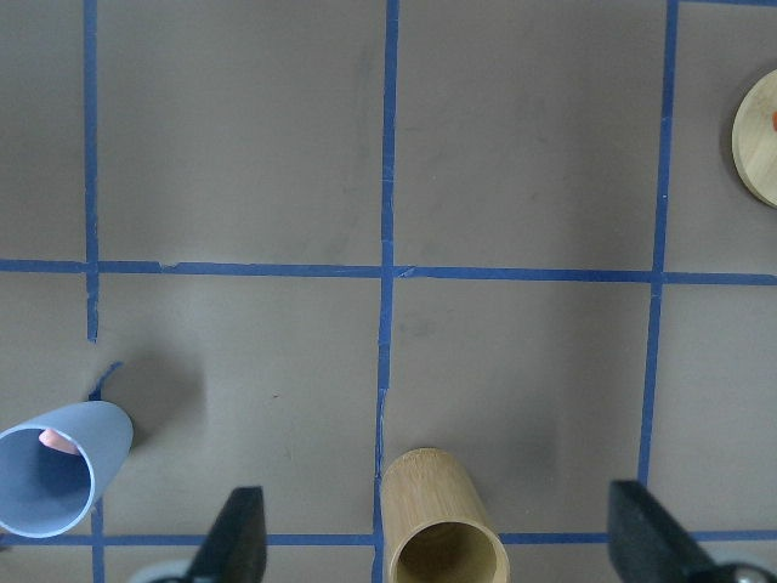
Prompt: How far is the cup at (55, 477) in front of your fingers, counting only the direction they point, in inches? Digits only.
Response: 10.6

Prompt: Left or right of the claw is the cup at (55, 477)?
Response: left

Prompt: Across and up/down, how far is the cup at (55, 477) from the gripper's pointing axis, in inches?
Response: left: 10.9 and down: 4.7

